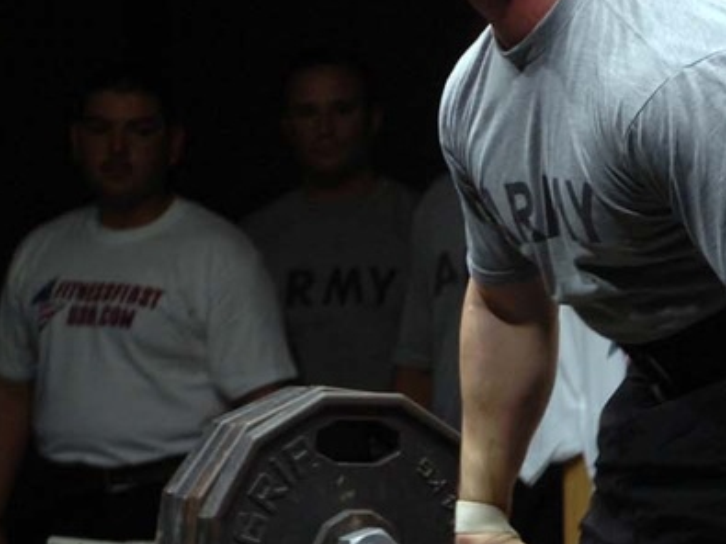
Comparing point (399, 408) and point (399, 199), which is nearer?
point (399, 408)

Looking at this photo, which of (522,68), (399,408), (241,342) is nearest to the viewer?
(522,68)

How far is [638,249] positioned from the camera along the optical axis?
5.09 m

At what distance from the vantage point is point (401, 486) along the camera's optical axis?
6.12 metres

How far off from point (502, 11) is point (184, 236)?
3230 mm

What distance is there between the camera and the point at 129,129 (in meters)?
8.35

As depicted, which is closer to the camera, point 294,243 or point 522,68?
point 522,68

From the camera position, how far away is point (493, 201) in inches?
209

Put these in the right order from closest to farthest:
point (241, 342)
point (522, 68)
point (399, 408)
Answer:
point (522, 68)
point (399, 408)
point (241, 342)

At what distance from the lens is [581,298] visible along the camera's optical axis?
524cm

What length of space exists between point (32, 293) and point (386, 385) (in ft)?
2.00

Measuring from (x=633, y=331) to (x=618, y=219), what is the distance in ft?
0.97

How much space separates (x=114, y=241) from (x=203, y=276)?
0.68 feet

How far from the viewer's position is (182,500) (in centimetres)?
591

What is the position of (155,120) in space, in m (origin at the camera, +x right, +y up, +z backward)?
(-0.32, 0.23, -8.40)

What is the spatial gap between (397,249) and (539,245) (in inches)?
135

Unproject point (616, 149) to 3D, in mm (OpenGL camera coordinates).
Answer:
(229, 110, -4929)

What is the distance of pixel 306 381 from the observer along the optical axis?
8.69 meters

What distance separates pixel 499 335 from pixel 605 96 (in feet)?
2.24

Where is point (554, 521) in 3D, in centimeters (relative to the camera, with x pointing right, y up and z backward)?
(27, -36, -780)

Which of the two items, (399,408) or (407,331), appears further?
(407,331)

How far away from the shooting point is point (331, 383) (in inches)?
344

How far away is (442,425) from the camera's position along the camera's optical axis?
20.3 ft
